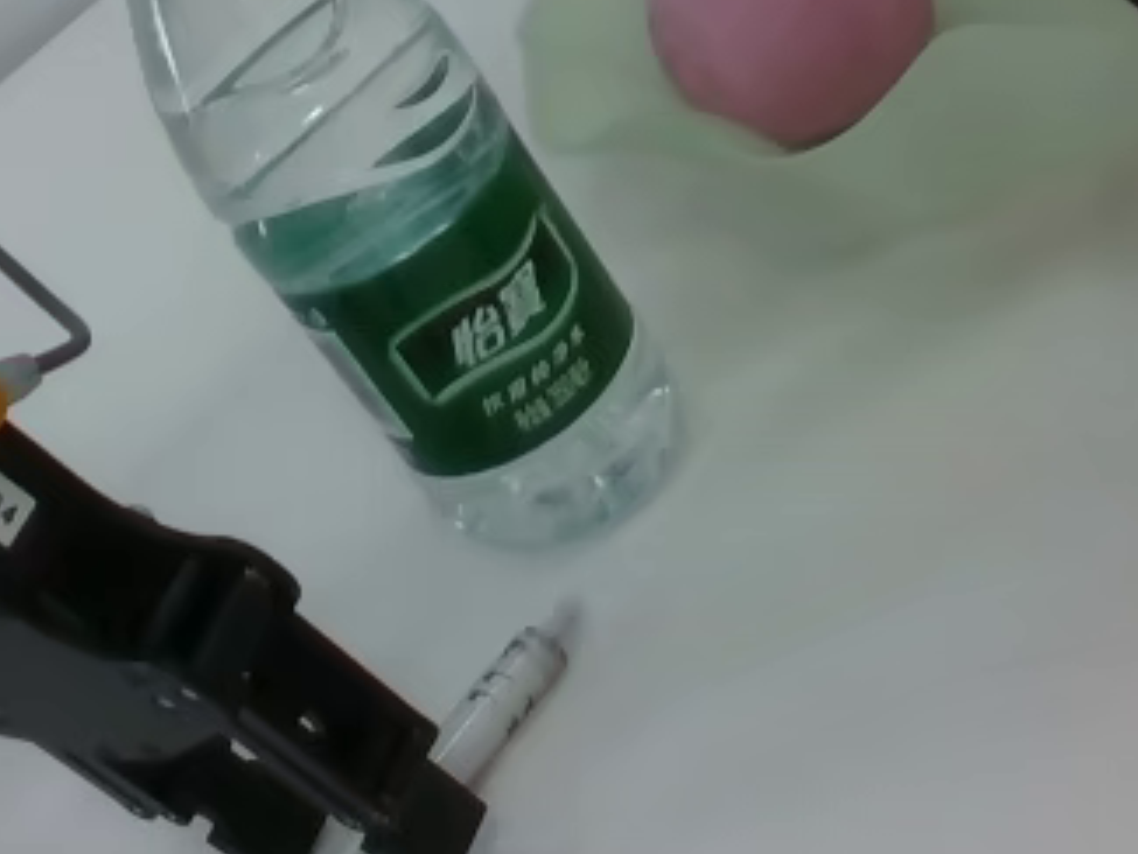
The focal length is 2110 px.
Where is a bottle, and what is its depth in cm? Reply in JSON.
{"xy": [330, 113], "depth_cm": 39.6}
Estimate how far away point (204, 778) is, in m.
0.40
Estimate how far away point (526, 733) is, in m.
0.41
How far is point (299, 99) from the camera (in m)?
0.40
